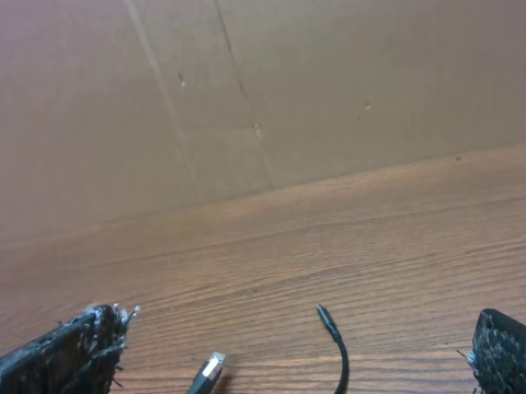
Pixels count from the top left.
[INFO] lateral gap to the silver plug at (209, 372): Left: 8 cm
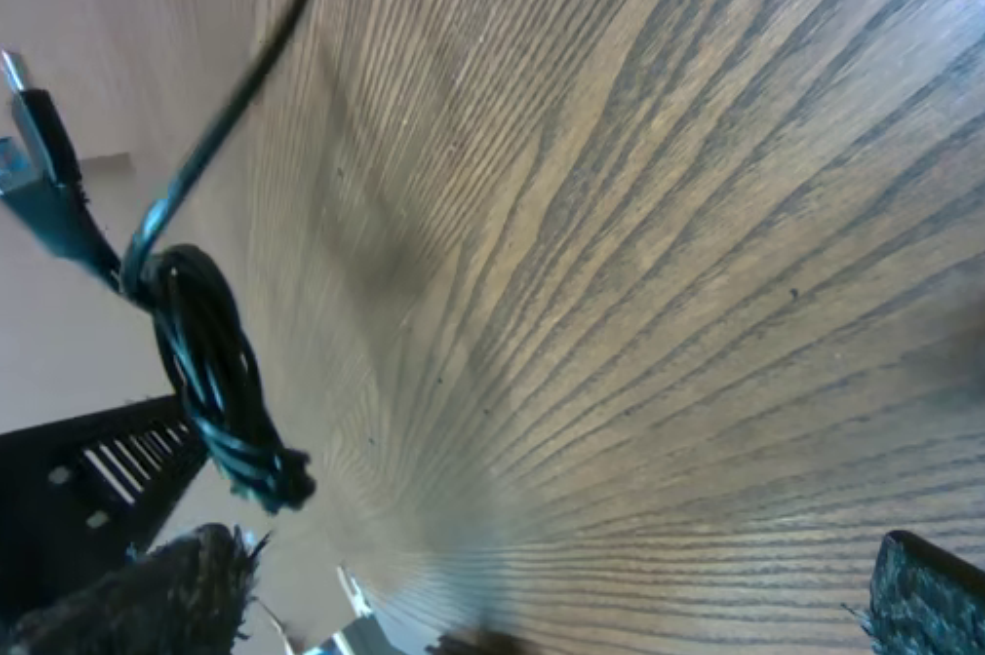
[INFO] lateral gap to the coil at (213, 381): Left: 12 cm
